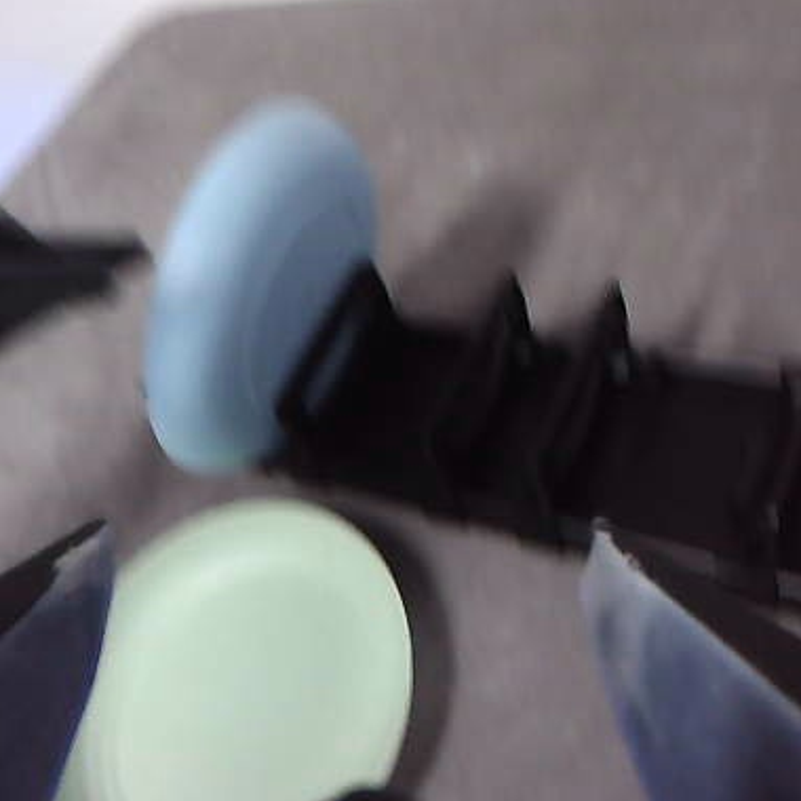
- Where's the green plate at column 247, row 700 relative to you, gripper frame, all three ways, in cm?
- left by 5.2 cm, then down by 26.0 cm, then forward by 26.9 cm
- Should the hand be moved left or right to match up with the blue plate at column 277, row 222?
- left
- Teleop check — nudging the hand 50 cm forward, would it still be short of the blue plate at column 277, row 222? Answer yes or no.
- no
